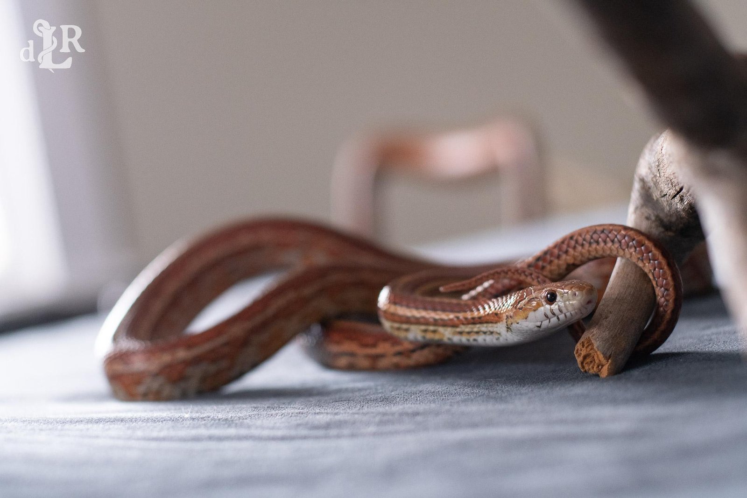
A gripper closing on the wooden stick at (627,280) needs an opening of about 20 mm.
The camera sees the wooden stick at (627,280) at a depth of 376 mm.
